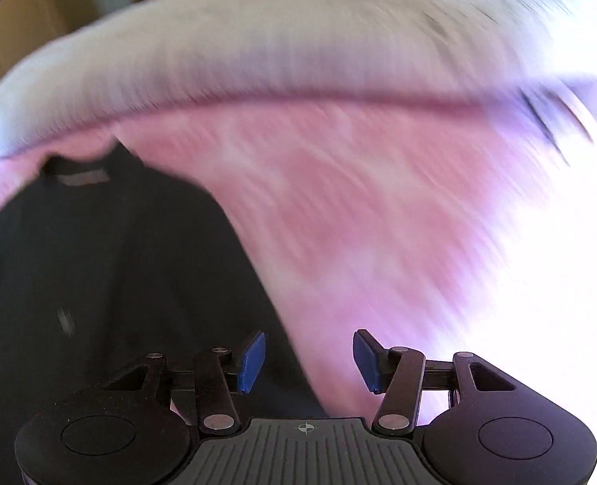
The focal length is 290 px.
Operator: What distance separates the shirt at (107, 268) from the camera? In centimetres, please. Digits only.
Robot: 22
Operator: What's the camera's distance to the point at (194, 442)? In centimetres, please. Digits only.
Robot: 5
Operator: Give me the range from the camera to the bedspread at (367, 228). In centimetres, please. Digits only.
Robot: 23
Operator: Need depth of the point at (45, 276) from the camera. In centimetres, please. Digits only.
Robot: 23
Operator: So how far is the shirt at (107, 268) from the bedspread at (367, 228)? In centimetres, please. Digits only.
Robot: 22
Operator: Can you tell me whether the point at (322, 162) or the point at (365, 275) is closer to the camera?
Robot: point at (365, 275)
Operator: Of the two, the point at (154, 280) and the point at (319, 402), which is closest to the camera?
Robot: point at (319, 402)
